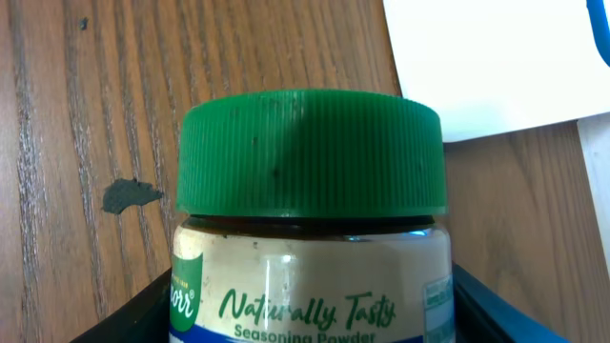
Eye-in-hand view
Given pixel (x=144, y=295) and pixel (x=415, y=97), return the one closer to the camera.
pixel (x=144, y=295)
If you stretched a string from pixel (x=390, y=23) straight to pixel (x=65, y=240), how long would it be? Report lengths in centimetres. Leave out the unit.
14.7
What distance separates pixel (x=113, y=139) from the camera? Report lengths in centimetres. Leave out the unit.
9.4
Identify the one closer to the camera: pixel (x=65, y=240) or pixel (x=390, y=23).
pixel (x=65, y=240)
If I'm looking through this camera, how far away is pixel (x=152, y=66)? Report lengths in centimetres. Leave out the unit.
10.1
What's the distance from my viewpoint to pixel (x=27, y=321)? Report lengths in centimetres. Leave out the unit.
8.2
